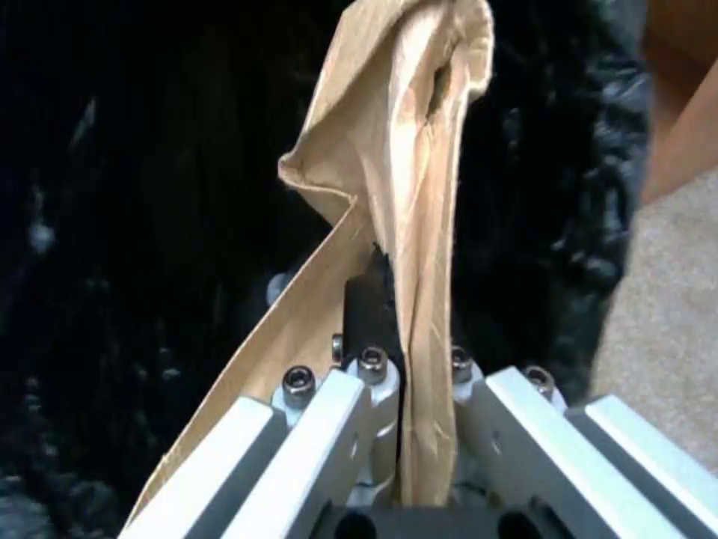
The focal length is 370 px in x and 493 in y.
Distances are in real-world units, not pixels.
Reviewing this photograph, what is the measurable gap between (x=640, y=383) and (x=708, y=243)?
0.28 m

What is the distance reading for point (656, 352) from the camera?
48.3cm

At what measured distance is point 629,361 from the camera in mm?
475

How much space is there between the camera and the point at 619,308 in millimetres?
514

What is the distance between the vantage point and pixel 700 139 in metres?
0.57

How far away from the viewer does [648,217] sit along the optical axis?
0.61 m

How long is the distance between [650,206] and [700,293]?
0.451ft

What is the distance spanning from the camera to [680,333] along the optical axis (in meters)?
0.50

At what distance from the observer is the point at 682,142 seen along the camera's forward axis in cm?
54.7

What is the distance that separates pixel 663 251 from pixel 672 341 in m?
0.14

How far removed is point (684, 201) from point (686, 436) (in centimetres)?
36.4

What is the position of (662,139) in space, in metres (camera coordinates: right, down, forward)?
(0.430, -0.139, 0.513)

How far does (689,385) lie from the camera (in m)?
0.46

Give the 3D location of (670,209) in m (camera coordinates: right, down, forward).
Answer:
(0.536, -0.079, 0.623)

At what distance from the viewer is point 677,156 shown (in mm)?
569

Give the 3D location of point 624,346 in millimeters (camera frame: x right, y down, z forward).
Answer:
(355, 77, 484)
